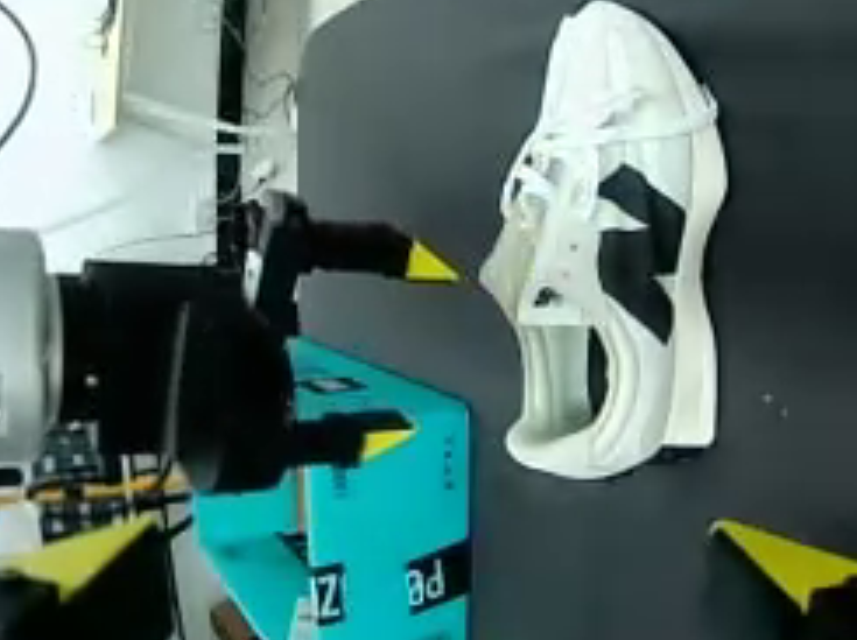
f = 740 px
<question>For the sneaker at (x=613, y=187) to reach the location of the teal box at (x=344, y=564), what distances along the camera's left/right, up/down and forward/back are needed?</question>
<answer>17.3 centimeters to the left, 29.0 centimeters down, 17.5 centimeters forward</answer>
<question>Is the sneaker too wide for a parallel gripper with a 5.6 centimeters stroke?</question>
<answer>yep</answer>
